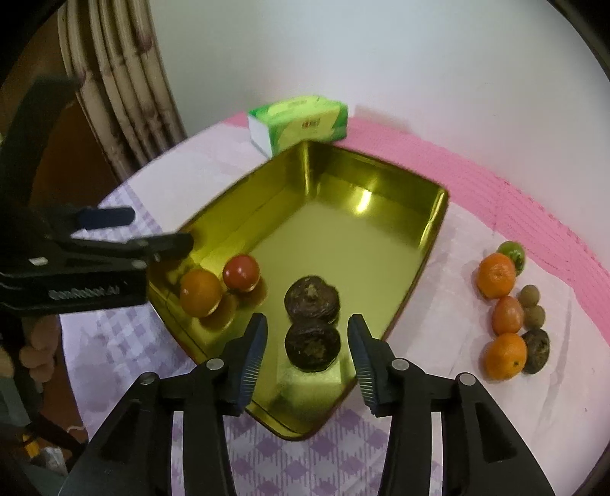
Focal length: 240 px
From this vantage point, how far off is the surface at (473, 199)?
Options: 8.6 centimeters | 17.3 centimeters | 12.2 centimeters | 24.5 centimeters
24.5 centimeters
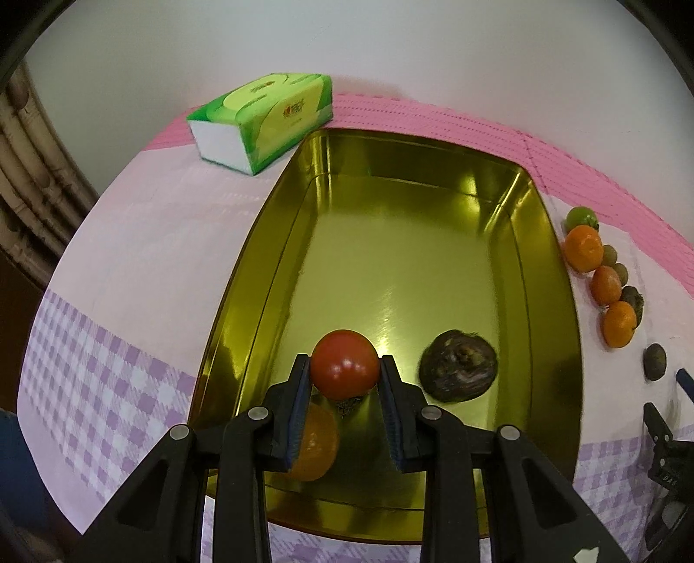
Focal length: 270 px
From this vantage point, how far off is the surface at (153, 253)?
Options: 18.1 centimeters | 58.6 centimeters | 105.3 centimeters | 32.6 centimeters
18.1 centimeters
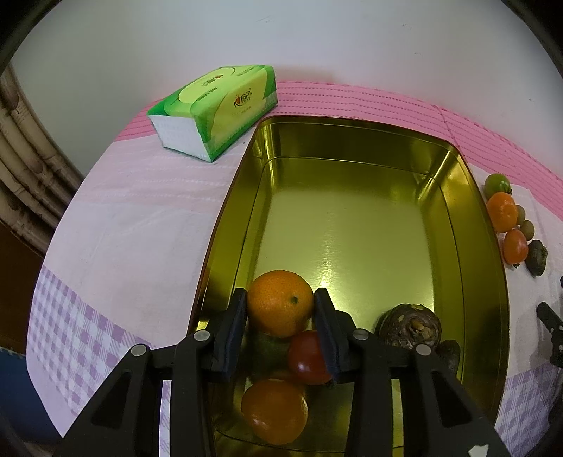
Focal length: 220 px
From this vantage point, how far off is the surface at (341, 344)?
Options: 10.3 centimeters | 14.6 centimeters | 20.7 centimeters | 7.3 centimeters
7.3 centimeters
